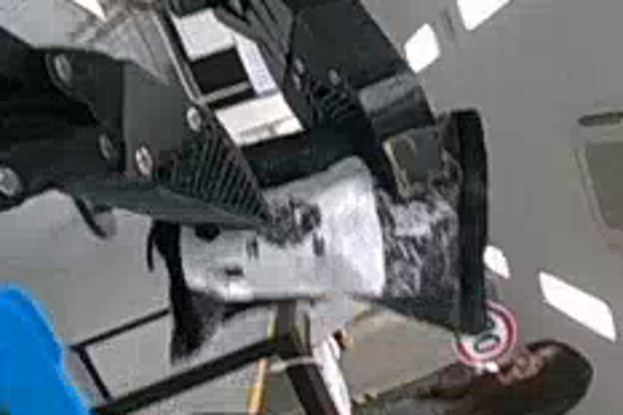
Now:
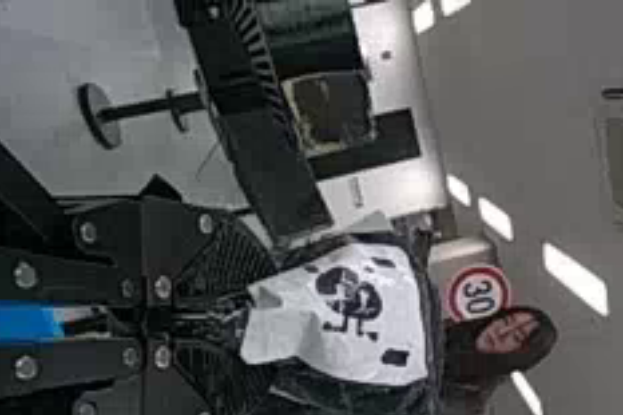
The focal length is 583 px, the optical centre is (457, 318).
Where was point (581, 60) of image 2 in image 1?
[552, 93]
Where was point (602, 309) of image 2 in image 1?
[609, 332]
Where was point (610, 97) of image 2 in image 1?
[587, 124]
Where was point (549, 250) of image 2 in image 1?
[545, 279]
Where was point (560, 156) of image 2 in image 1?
[544, 187]
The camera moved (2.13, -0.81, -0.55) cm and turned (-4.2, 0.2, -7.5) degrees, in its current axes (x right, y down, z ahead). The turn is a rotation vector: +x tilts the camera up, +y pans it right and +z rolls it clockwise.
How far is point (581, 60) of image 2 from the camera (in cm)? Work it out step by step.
In image 1: (552, 93)
Lens distortion: small
Without the rotation = (552, 93) rotated by (4.2, -0.2, 7.5) degrees = (585, 58)
Parallax in x = 585 - 581 = 4 px, too small to triangulate
Depth by eye: about 365.0 cm
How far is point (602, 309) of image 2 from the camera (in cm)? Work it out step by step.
In image 1: (609, 332)
Lens distortion: small
Without the rotation = (609, 332) rotated by (4.2, -0.2, 7.5) degrees = (606, 309)
Parallax in x = 606 - 602 = 4 px, too small to triangulate
Depth by eye: about 422.9 cm
